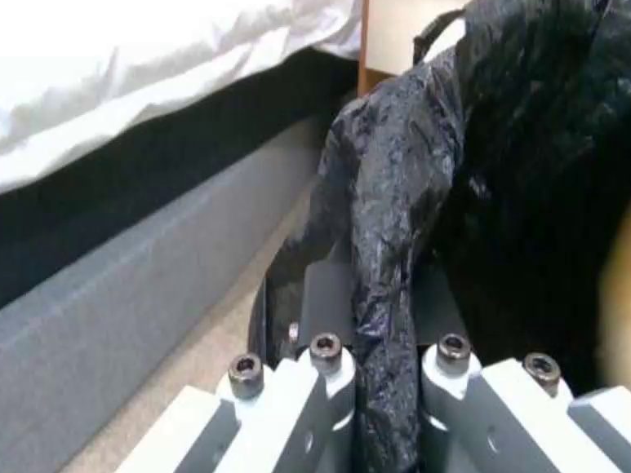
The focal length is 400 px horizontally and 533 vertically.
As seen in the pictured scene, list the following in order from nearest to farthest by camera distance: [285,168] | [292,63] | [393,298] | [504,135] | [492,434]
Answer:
[492,434] → [393,298] → [504,135] → [292,63] → [285,168]

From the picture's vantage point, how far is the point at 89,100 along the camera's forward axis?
1.406 feet

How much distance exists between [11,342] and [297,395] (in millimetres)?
504

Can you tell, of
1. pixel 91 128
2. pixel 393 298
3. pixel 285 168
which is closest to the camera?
pixel 393 298

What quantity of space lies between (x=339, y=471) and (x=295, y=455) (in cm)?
2.5

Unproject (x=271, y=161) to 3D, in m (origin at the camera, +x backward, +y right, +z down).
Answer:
(-0.816, -0.088, -0.114)

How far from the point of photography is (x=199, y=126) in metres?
0.62

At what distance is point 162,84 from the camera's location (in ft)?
1.62

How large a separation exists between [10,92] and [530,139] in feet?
1.39

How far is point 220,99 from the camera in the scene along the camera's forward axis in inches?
24.96

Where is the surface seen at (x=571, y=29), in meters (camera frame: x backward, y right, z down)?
(-0.139, 0.091, -0.055)

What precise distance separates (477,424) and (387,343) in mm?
23

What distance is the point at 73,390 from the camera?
1.718ft

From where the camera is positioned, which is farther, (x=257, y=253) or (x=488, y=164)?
(x=257, y=253)

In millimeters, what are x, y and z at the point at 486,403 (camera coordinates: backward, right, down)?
(-78, 34, 25)

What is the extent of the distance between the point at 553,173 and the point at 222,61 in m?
0.48

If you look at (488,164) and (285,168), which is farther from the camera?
(285,168)

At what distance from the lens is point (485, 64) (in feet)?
0.42

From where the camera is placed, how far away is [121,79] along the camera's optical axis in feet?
1.47

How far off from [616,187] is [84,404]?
0.61 meters

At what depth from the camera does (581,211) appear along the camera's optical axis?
0.17 m

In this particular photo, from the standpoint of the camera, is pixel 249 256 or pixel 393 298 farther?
pixel 249 256

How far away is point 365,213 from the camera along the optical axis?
10.4 centimetres
